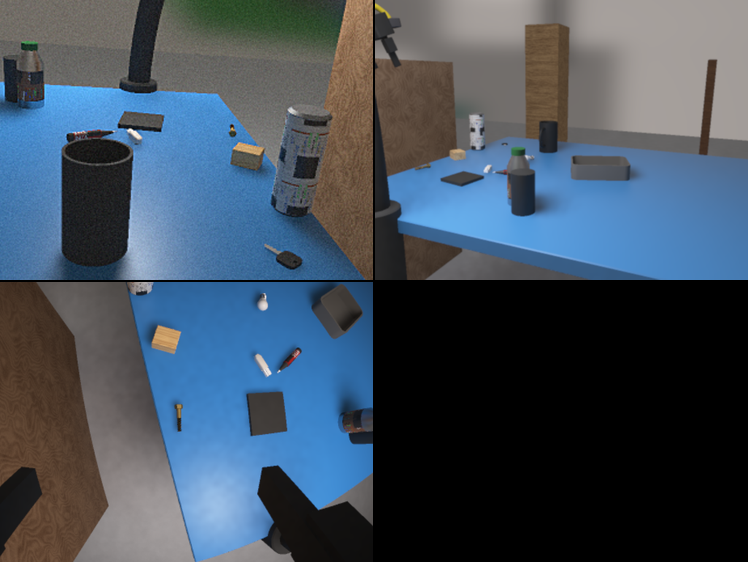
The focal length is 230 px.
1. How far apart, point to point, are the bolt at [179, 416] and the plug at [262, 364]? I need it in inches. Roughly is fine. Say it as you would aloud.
seven inches
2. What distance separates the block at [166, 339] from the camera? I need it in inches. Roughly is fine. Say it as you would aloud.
fifteen inches
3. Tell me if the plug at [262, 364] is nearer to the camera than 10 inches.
no
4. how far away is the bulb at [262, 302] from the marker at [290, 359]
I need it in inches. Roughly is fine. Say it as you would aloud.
five inches
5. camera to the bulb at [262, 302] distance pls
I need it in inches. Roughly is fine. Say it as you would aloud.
sixteen inches
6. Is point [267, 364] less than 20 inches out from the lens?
yes
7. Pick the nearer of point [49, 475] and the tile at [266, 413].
the tile at [266, 413]
